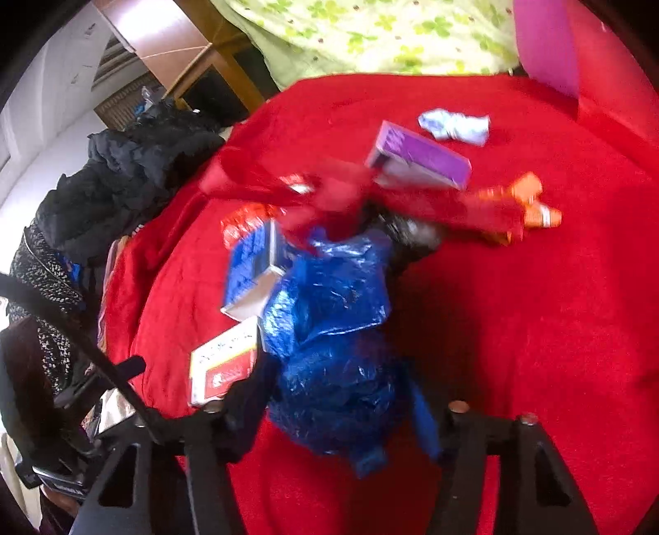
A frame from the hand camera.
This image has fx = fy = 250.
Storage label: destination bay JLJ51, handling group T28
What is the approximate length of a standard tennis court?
A standard tennis court is approximately 23.8 metres long.
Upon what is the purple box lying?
The purple box is lying on a red cloth.
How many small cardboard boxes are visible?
Three boxes
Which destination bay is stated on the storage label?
Bay JLJ51
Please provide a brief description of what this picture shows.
A black gripper is positioned over a red cloth holding a crumpled blue plastic bag, small boxes and assorted wrappers, with a pile of dark fabric to the left.
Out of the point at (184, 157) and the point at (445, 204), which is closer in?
point at (445, 204)
